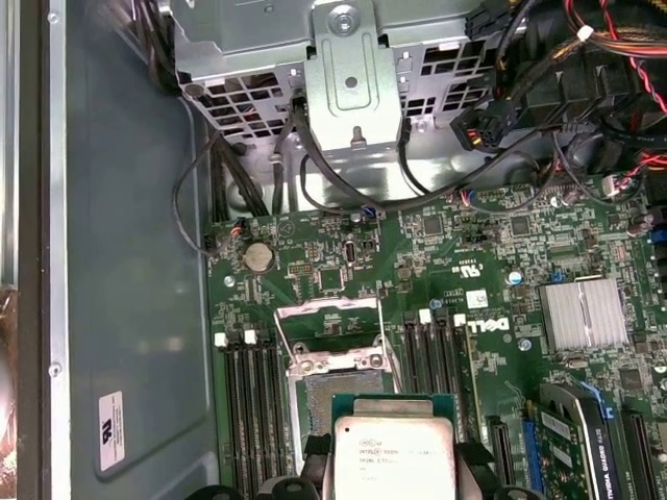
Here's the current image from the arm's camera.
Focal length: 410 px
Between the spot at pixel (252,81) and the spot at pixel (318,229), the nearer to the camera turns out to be the spot at pixel (252,81).
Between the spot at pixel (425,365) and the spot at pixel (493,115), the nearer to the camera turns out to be the spot at pixel (493,115).
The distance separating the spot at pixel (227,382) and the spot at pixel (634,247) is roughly 23 cm.
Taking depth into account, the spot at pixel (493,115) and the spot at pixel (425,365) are 13 cm apart.
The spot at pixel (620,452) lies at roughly 21 cm from the camera.
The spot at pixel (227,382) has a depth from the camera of 23 cm.
